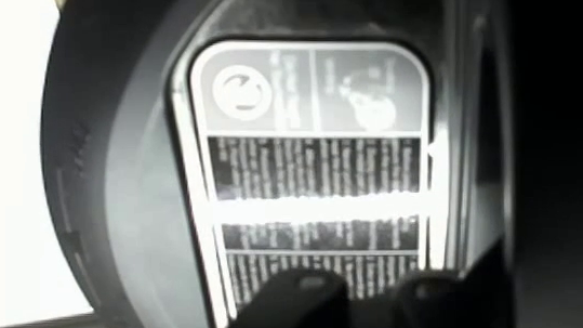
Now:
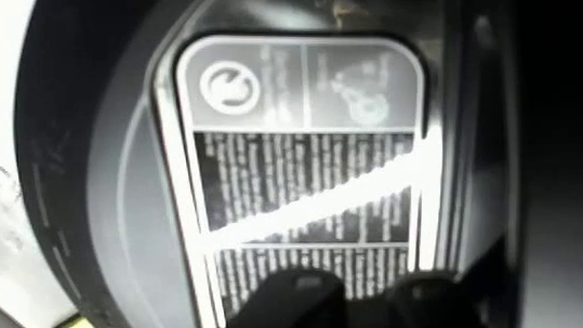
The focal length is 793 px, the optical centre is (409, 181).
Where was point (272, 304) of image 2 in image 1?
on the gripper
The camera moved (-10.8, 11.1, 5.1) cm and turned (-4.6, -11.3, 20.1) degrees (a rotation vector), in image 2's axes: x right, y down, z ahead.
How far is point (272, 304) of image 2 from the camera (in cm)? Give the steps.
Match in image 1: it moves with the camera, so can't triangulate
Estimated depth ≈ 11.9 cm
